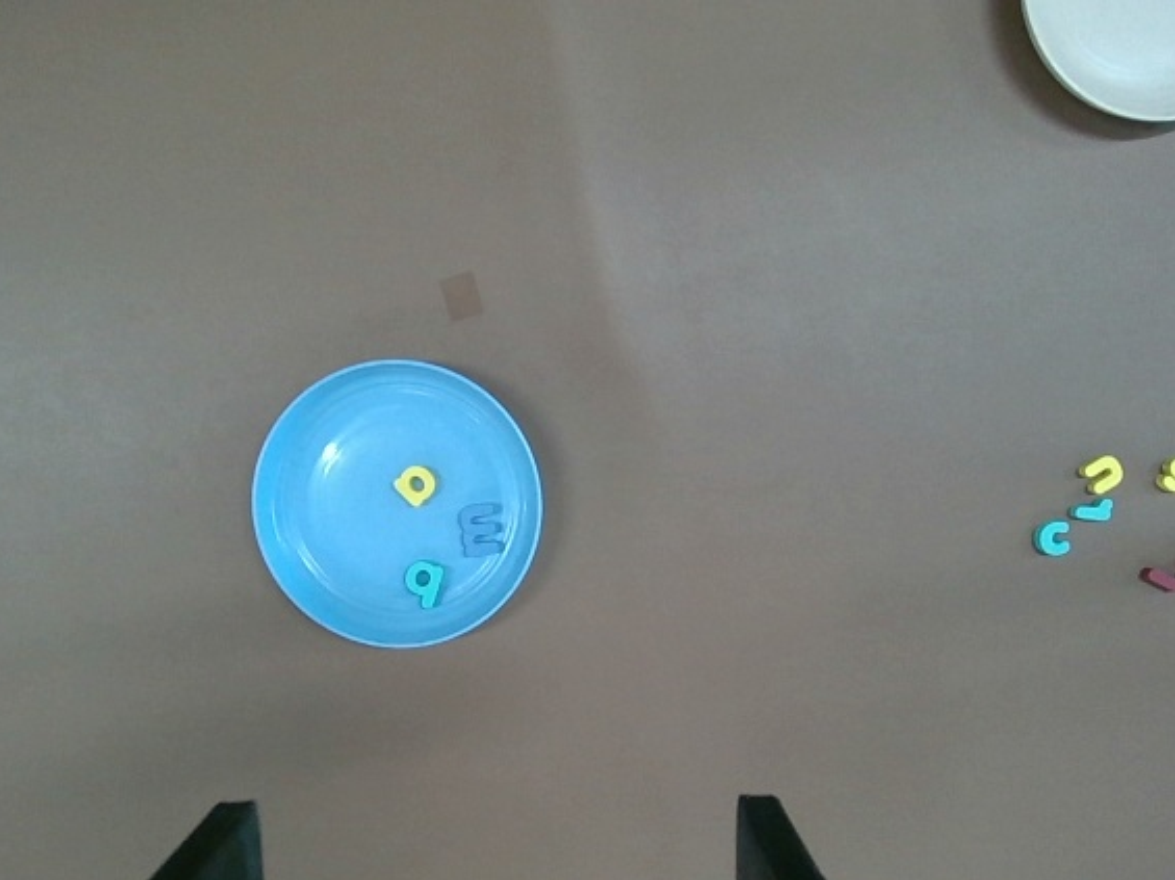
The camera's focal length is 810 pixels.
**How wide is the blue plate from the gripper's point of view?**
~19.7 cm

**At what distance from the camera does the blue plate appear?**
~56.8 cm

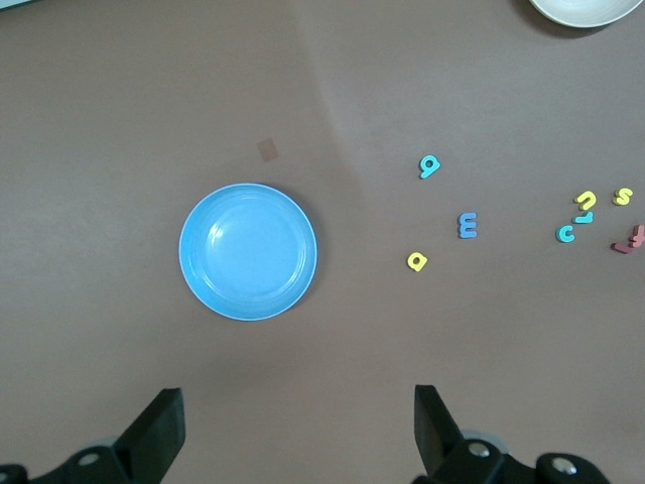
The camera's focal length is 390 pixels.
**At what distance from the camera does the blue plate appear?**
~57.6 cm

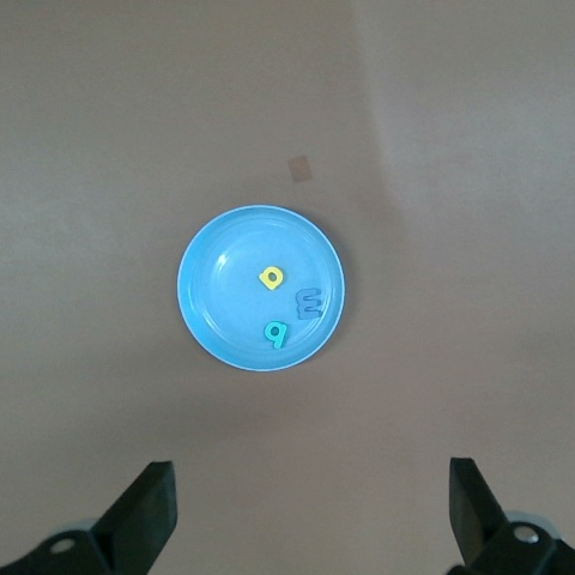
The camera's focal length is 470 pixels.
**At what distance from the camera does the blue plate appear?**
~56.9 cm

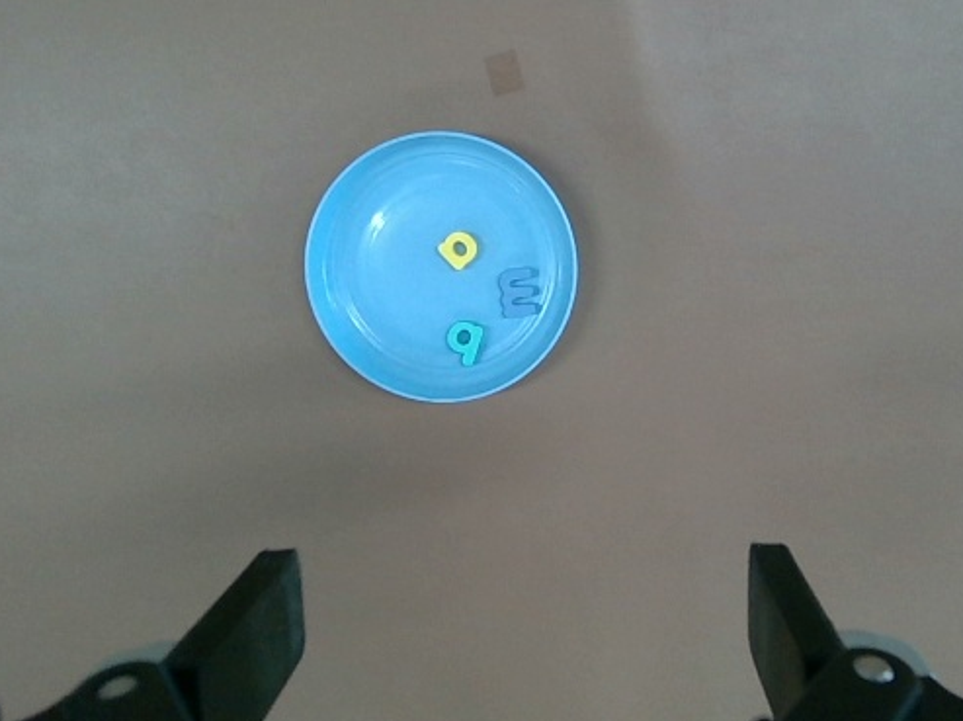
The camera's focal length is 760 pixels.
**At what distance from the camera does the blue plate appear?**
~56.9 cm

